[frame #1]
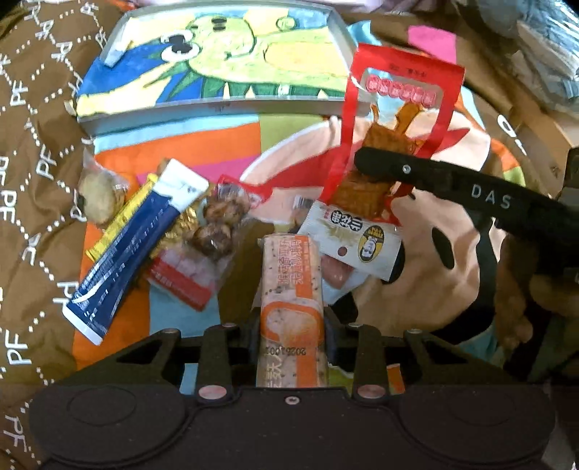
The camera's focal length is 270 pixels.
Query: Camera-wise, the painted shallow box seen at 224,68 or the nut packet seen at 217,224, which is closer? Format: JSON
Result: {"estimate": "nut packet"}
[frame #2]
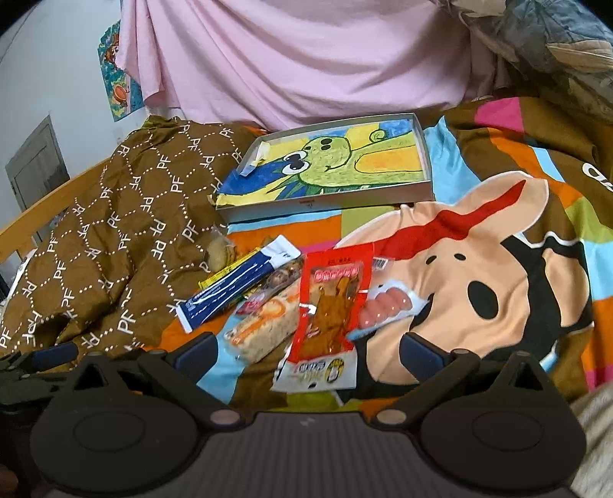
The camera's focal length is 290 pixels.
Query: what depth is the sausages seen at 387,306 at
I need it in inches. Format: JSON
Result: {"estimate_in": 11.1}
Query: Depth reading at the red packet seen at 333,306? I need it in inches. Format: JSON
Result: {"estimate_in": 11.0}
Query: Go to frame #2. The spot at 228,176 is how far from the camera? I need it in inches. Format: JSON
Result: {"estimate_in": 20.2}
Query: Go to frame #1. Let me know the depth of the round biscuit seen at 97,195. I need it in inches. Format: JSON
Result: {"estimate_in": 7.6}
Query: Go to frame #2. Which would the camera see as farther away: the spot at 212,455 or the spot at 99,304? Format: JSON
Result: {"estimate": "spot at 99,304"}
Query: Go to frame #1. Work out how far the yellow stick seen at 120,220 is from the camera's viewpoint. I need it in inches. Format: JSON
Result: {"estimate_in": 8.2}
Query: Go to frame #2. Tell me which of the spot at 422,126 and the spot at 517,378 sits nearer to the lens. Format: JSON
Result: {"estimate": "spot at 517,378"}
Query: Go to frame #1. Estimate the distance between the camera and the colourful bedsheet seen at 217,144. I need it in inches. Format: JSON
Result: {"estimate_in": 10.8}
